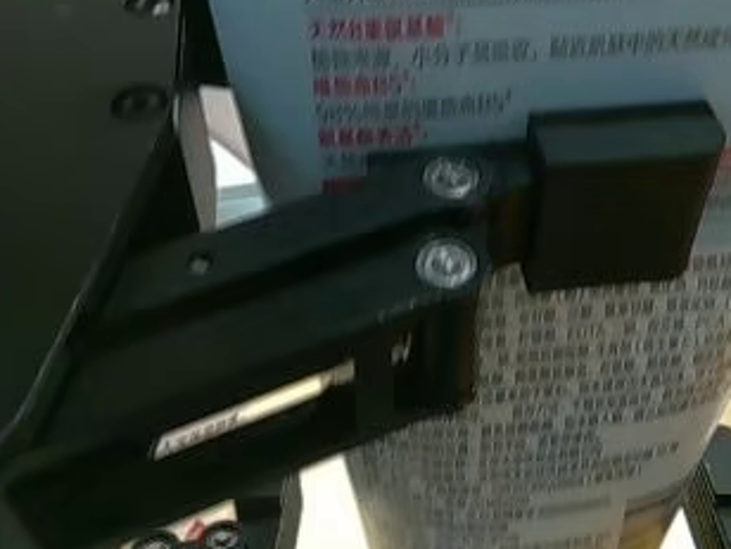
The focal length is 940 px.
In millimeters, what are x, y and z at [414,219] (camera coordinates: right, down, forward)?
(5, -5, 94)

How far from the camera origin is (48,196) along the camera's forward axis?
82 mm

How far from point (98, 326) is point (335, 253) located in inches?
0.88

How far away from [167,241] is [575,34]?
0.143 feet

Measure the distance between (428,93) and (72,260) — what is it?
37mm

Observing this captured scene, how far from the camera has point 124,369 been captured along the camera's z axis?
77 millimetres

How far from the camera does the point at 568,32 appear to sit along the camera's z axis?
0.088 meters

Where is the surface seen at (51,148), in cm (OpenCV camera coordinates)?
(-2.8, -1.1, 8.5)

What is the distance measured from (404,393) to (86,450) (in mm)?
31

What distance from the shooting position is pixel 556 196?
94 millimetres

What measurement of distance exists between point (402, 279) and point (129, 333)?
1.10 inches

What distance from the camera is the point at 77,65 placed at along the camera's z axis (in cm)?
9.2

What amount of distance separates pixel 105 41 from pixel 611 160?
0.052m

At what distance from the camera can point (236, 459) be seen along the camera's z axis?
8.7 cm

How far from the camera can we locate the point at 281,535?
15.6cm

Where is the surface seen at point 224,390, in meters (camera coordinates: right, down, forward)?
(-0.012, 0.010, 0.078)

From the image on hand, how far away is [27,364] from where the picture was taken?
7.2 centimetres

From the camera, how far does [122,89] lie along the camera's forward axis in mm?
90
